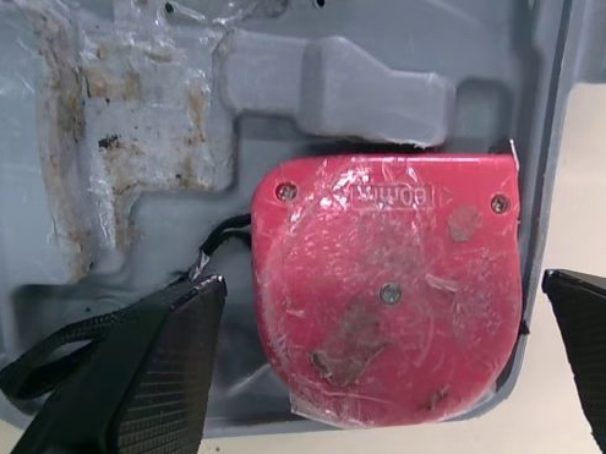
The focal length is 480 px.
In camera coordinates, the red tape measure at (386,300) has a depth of 9.1 cm.
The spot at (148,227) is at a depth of 11.1 cm.
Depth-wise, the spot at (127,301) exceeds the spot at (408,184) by 2.0 cm.
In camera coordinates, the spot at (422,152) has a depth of 10.7 cm.
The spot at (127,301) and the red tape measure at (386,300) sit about 6.2 cm from each other.
